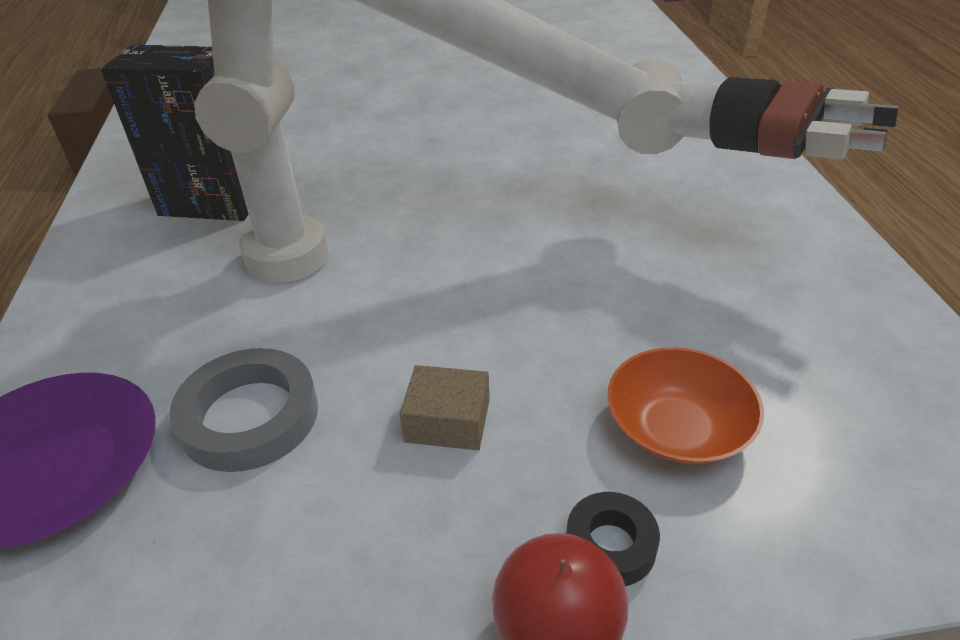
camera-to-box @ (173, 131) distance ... 0.77 metres
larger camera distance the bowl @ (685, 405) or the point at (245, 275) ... The point at (245, 275)
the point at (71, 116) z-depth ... 2.04 metres
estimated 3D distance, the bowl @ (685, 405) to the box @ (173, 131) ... 0.58 metres
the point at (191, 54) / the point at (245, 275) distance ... 0.23 metres
